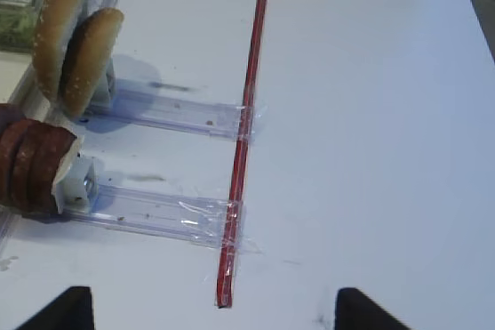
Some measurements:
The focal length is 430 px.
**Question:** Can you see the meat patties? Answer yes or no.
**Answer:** yes

